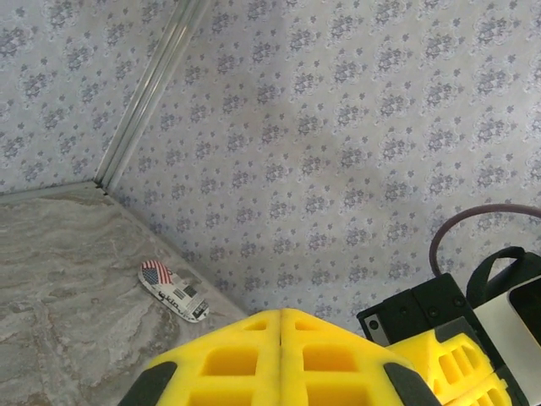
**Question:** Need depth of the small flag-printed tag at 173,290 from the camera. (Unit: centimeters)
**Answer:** About 64.7 centimeters from the camera.

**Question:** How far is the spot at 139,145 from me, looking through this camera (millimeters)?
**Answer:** Somewhere near 852 millimeters.

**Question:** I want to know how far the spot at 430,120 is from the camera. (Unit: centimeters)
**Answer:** It's roughly 64.5 centimeters from the lens.

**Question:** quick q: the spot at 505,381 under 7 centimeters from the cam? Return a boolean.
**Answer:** false

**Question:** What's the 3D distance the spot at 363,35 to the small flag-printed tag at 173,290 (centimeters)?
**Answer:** I'd say 62.4 centimeters.

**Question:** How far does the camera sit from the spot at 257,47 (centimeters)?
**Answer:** Around 71.6 centimeters.

